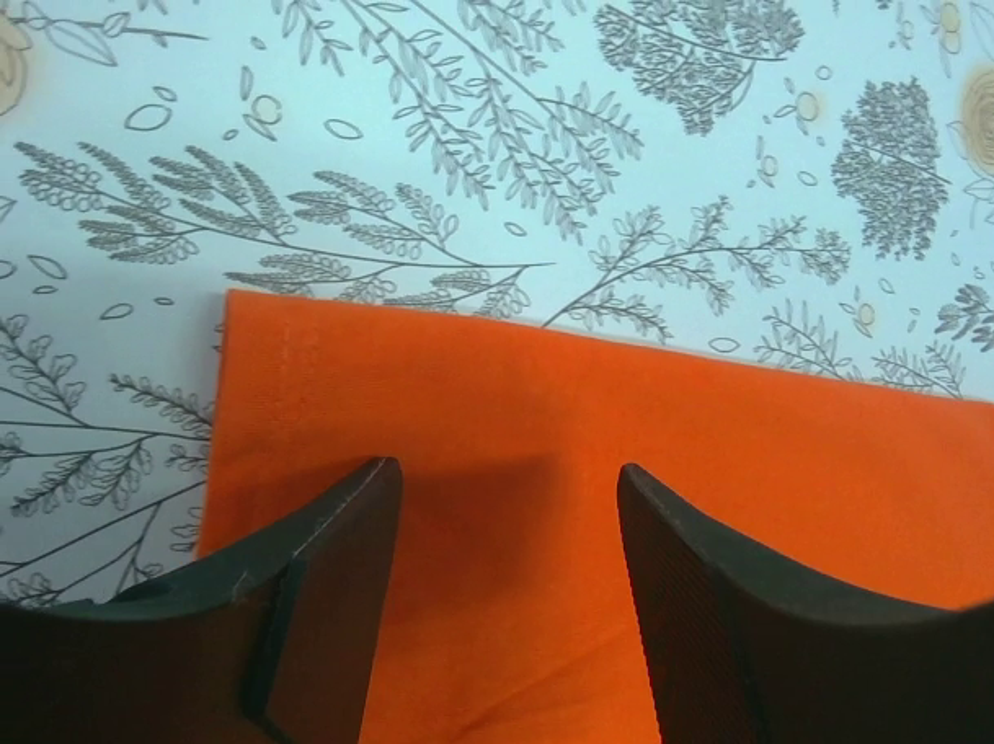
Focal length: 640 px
Q1. tool tip to the orange cloth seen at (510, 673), distance please
Roughly is fine.
A1. around 6 cm

